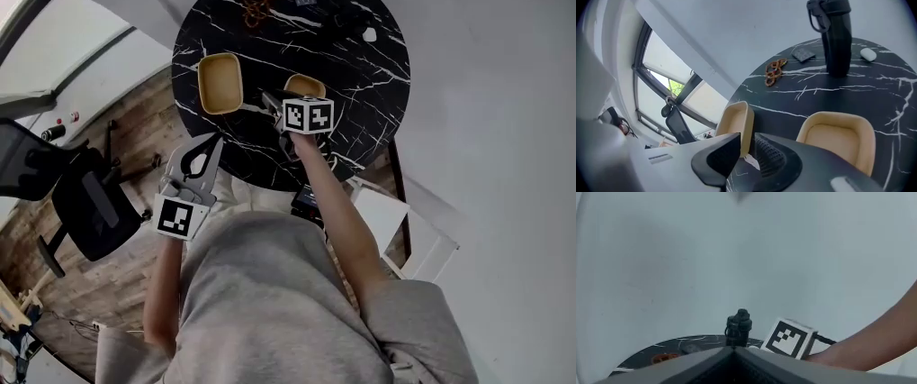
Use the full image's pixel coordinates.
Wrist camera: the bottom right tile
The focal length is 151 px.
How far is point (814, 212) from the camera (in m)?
0.892
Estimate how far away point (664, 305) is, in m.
0.597
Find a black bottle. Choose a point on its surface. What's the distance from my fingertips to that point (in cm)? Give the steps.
Where the fingertips would meet: pixel (742, 342), depth ≈ 11.0 cm
Black bottle: pixel (739, 327), depth ≈ 47.5 cm
Forward = object depth − fingertip depth = 47.5 − 11.0 = 36.5 cm
Right of the fingertips ≈ 1.4 cm
Down from the fingertips ≈ 12.3 cm
Total distance = √(forward² + right² + down²) = √(36.5² + 1.4² + 12.3²) = 38.5 cm
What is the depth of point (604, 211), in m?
0.342
